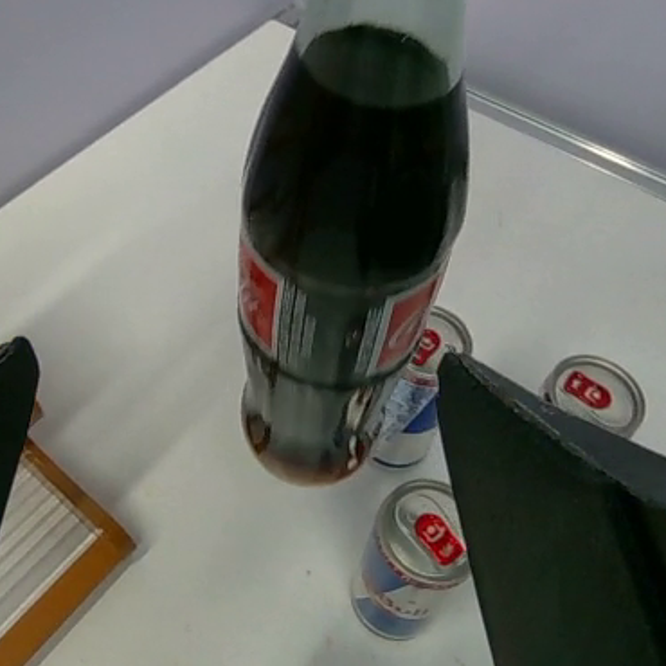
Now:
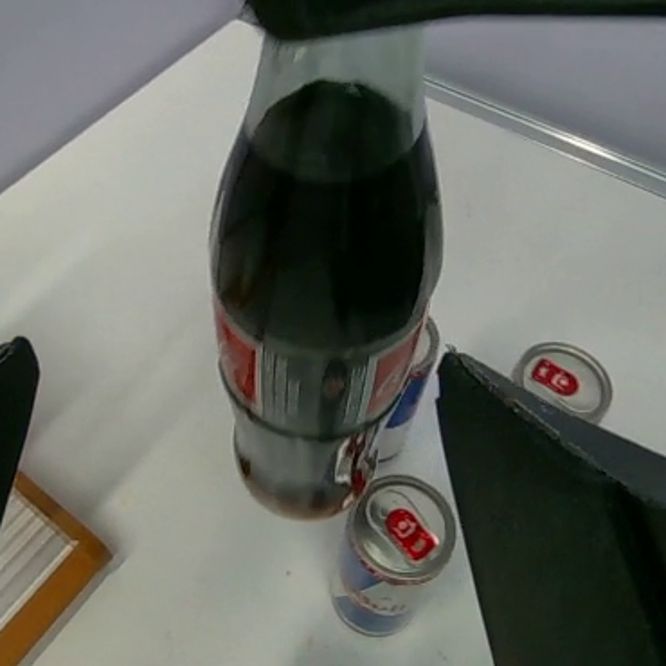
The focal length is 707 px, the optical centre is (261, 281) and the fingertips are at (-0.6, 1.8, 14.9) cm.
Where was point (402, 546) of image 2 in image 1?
[430, 550]
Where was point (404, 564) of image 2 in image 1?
[432, 568]
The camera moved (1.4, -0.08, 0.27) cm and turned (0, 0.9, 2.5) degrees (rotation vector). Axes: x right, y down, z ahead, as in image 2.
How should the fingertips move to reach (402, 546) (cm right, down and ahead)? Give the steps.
Same point in image 1: (430, 550)
Lens distortion: small
Corrected for the turn = (430, 550) rotated by (0, -0.9, -2.5) degrees = (430, 542)
Disparity in x = 430 - 402 = 28 px
Pixels from centre = 430 - 261 = 169 px
Depth = (focal length · move right - pixels from centre · move ahead) / disparity = (707 · 1.4 - 169 · 0.27) / 28 = (989.8 - 45.63) / 28 = 944.17 / 28 = 33.7 cm
Right of the camera = (x - centre x) · depth / focal length = (402 - 261) · 33.7 / 707 = 6.7 cm
Down from the camera = (y - centre y) · depth / focal length = (546 - 281) · 33.7 / 707 = 12.6 cm
From the fingertips = (right, down, depth) - fingertips = (6.7, 12.6, 33.7) - (-0.6, 1.8, 14.9) = (7.3, 10.8, 18.8) cm
Between the fingers? no
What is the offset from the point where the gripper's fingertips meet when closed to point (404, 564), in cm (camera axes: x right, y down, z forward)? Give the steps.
Same point in image 1: (432, 568)
Lens distortion: small
Corrected for the turn = (432, 568) rotated by (0, -0.9, -2.5) degrees = (433, 559)
Disparity in x = 433 - 404 = 29 px
Pixels from centre = 433 - 261 = 172 px
Depth = (focal length · move right - pixels from centre · move ahead) / disparity = (707 · 1.4 - 172 · 0.27) / 29 = (989.8 - 46.44) / 29 = 943.36 / 29 = 32.5 cm
Right of the camera = (x - centre x) · depth / focal length = (404 - 261) · 32.5 / 707 = 6.6 cm
Down from the camera = (y - centre y) · depth / focal length = (564 - 281) · 32.5 / 707 = 13.0 cm
From the fingertips = (right, down, depth) - fingertips = (6.6, 13.0, 32.5) - (-0.6, 1.8, 14.9) = (7.2, 11.2, 17.6) cm
Between the fingers? no
